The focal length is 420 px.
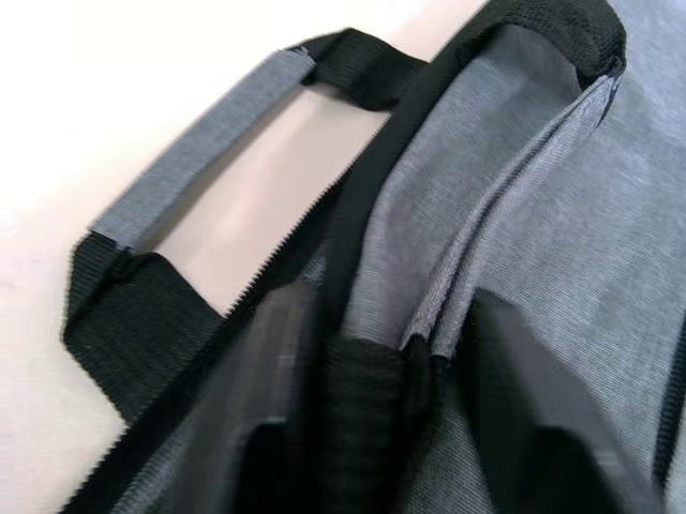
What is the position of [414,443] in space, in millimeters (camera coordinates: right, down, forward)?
(13, 33, 75)

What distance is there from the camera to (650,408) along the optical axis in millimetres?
93

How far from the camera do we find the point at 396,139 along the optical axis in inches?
4.27

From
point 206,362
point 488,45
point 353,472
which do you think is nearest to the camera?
point 353,472

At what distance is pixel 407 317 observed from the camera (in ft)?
0.288

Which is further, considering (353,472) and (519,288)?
(519,288)

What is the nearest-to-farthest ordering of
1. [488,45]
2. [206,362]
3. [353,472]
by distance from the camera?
[353,472] < [206,362] < [488,45]

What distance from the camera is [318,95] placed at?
153 mm

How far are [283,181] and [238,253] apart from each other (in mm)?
29

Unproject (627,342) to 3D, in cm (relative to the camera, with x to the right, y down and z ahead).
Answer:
(6.9, 2.0, 9.8)

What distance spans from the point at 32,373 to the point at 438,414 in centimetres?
10.1

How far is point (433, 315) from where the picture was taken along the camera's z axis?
0.271 ft

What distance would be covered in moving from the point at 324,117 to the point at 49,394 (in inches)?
4.62

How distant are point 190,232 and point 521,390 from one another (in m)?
0.098

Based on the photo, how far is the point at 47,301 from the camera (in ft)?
0.373

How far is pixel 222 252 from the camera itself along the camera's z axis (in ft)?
0.404

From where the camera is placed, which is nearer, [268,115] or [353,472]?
[353,472]

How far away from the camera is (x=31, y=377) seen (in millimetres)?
106

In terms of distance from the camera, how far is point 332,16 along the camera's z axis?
6.61 inches

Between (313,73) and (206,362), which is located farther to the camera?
(313,73)

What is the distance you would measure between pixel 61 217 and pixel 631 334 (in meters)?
0.155

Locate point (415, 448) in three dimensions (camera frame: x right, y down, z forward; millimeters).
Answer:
(14, 34, 75)

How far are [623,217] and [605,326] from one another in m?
0.035
